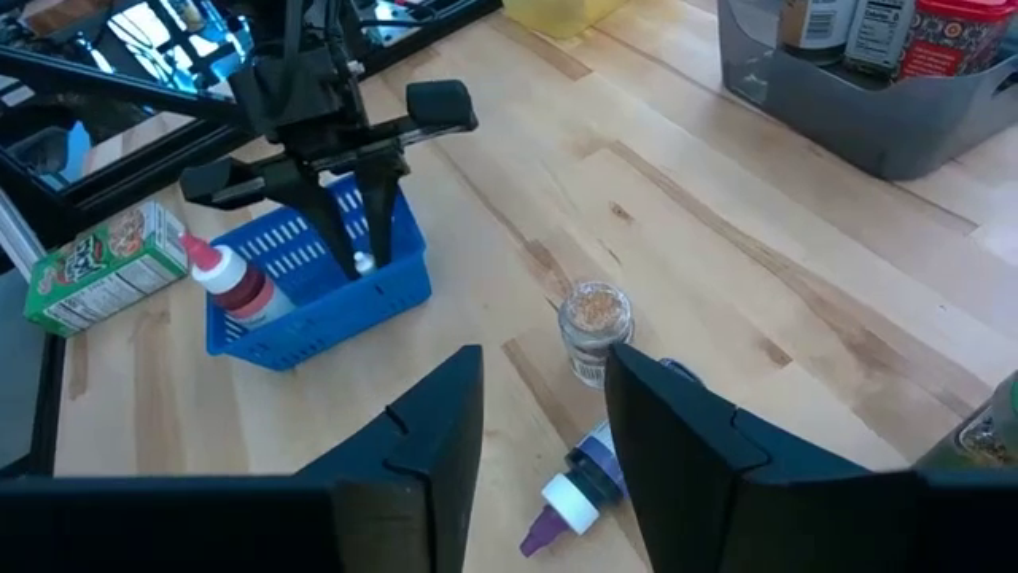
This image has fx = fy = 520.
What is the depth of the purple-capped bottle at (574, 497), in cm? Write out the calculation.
Real span ≈ 2.7 cm
Opposite edges: (554, 477), (596, 519)
Span in the image = √((596 − 554)² + (519 − 477)²) = 59 px
Distance from the camera = focal length × real span ÷ span in the image = 520 × 2.7 ÷ 59 = 23.8 cm
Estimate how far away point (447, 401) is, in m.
0.078
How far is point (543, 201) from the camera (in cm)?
40.8
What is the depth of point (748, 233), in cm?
34.2
